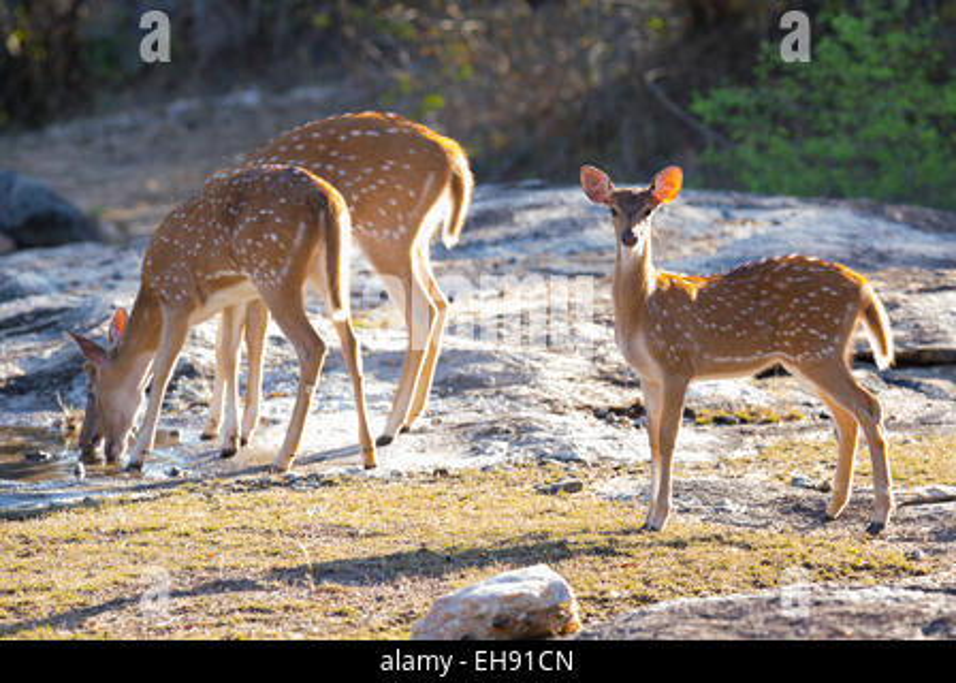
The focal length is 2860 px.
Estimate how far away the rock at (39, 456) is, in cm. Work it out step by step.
Endpoints: (24, 456), (53, 456)
Physical size ~ 17.9 cm
Apparent size = 53 - 24 = 29 px
Distance from the camera = focal length * physical size / apparent size = 2860 * 17.9 / 29 = 1765.3 cm
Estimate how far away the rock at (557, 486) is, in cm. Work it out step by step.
Endpoints: (536, 491), (584, 484)
Physical size ~ 25.4 cm
Apparent size = sqrt((584 - 536)**2 + (491 - 484)**2) = 49 px
Distance from the camera = focal length * physical size / apparent size = 2860 * 25.4 / 49 = 1482.5 cm
